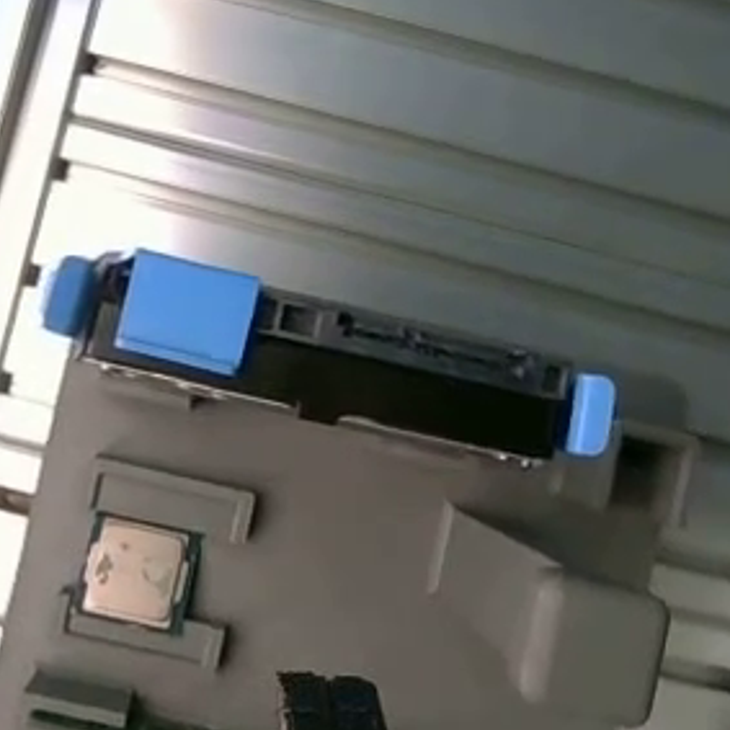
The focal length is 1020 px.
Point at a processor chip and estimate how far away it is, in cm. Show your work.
Location: (135, 581)
Endpoints: (85, 561), (186, 584)
Span in pixels = √((186 − 85)² + (584 − 561)²) = 104 px
Actual span ≈ 3.5 cm
Depth = focal length × actual span / span in pixels = 1020 × 3.5 / 104 = 34.3 cm
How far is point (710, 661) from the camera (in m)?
0.365
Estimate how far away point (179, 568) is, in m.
0.348
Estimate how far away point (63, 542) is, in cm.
35.4
